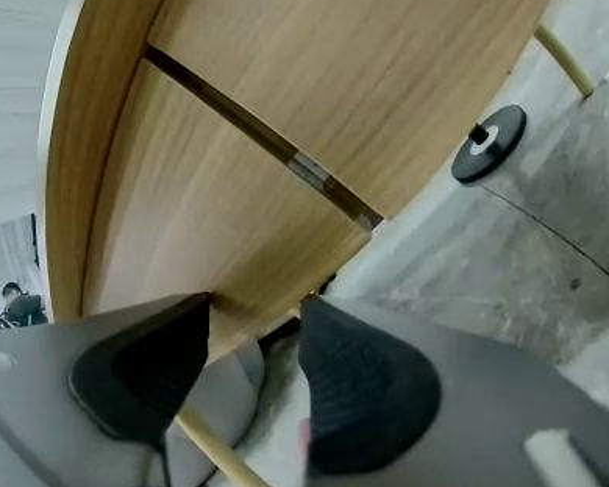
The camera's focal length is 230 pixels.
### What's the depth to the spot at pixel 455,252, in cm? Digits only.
52.0

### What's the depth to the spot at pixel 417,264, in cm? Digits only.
62.8

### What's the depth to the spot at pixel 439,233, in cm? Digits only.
62.4

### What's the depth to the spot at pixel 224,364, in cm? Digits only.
59.6

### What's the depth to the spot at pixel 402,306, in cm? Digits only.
56.7

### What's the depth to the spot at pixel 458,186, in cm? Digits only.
66.9

